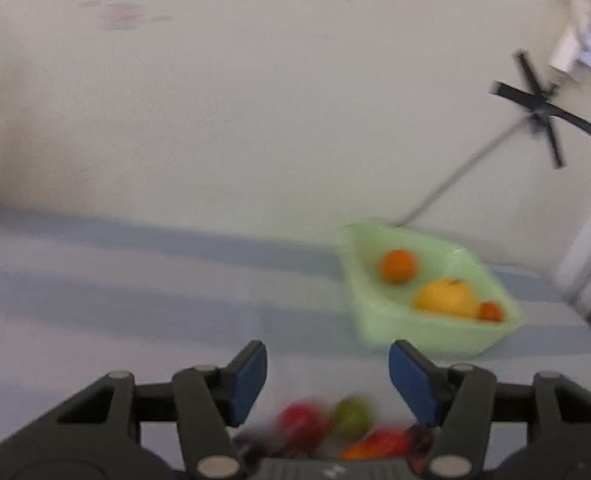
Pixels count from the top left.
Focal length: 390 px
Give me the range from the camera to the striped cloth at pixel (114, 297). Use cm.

About 30.1 centimeters from the camera.

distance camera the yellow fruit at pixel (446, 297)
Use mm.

Depth: 333 millimeters.

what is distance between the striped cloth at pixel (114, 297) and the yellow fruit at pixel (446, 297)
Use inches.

I get 11.4 inches.

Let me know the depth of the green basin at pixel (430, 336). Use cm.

The green basin at pixel (430, 336) sits about 32.2 centimeters away.

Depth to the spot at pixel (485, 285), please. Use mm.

The camera is 392 millimeters from the spot at pixel (485, 285).

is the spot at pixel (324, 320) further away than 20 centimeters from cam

yes

